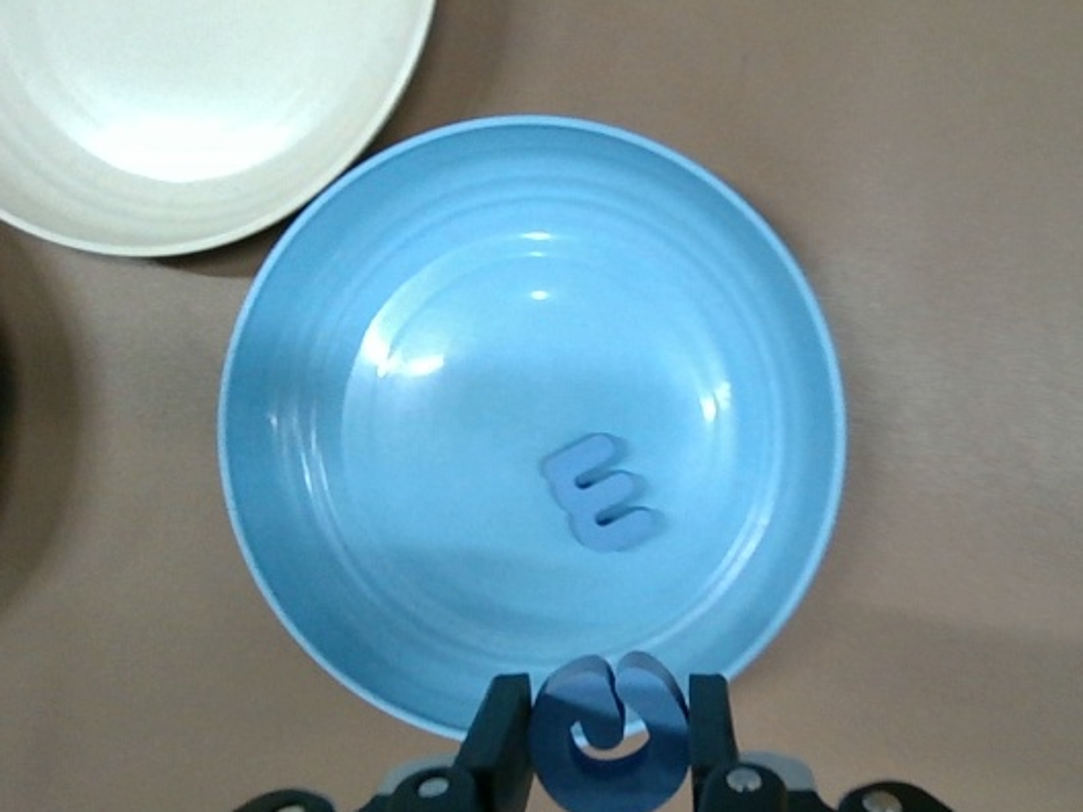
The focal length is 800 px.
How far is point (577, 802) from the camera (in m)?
0.139
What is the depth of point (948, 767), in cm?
26.9
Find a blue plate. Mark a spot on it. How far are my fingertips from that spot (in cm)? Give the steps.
Where the fingertips would meet: pixel (608, 714), depth ≈ 16.4 cm
Blue plate: pixel (530, 400), depth ≈ 26.9 cm
Forward = object depth - fingertip depth = 26.9 - 16.4 = 10.5 cm
Right of the fingertips ≈ -3.3 cm
Down from the fingertips ≈ -6.8 cm
Total distance = sqrt(forward^2 + right^2 + down^2) = sqrt(10.5^2 + (-3.3)^2 + (-6.8)^2) = 12.9 cm
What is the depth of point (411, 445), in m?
0.271
